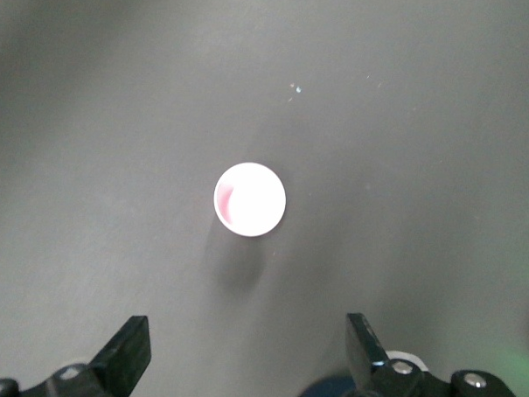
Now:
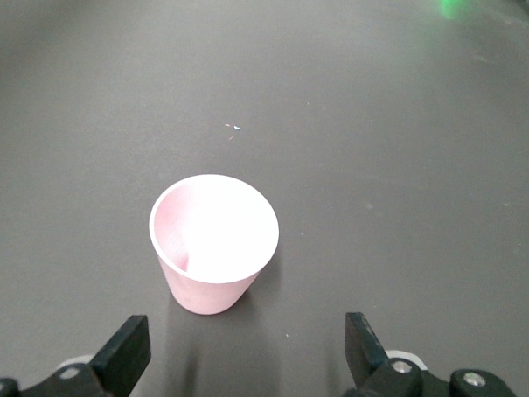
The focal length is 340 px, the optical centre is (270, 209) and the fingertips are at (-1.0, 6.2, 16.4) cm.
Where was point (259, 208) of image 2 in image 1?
[275, 188]
